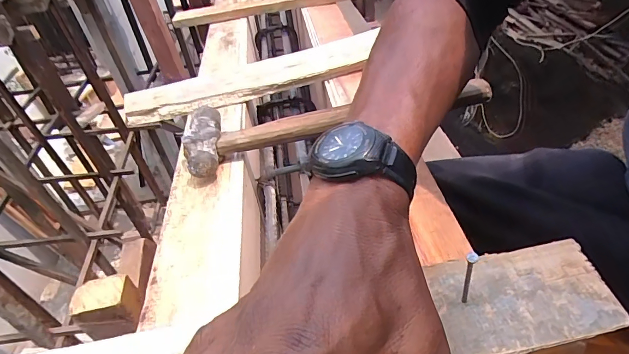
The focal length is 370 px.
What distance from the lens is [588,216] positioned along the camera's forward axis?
1.160ft

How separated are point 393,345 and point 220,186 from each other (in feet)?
0.767

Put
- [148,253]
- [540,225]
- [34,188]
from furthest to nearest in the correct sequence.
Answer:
[34,188]
[148,253]
[540,225]

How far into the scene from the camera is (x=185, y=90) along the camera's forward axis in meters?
0.454

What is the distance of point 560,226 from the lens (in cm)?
36.0

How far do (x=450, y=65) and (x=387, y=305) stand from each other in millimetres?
170

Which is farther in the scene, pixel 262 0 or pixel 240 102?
pixel 262 0

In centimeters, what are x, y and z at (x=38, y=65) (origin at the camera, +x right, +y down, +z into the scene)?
(-167.2, -67.5, 231.0)

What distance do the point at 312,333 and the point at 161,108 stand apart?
14.65 inches

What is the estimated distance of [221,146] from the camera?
0.358 m

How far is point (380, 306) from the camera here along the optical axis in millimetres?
164

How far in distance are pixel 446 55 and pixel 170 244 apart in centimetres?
25.2

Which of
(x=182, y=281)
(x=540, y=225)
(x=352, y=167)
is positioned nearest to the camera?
(x=352, y=167)

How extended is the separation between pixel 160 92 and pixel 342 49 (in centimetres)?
23.4

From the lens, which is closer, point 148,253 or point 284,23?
point 284,23

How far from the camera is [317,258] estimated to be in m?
0.171

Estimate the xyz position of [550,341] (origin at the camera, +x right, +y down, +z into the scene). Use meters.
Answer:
(0.128, 0.089, 0.202)

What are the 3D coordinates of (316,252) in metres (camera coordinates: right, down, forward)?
(0.001, 0.035, 0.173)

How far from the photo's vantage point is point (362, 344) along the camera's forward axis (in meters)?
0.152

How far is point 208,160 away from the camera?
1.107 feet

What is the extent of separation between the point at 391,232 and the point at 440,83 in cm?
11.6

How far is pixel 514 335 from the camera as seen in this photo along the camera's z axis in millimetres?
206

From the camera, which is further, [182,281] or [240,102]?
[240,102]
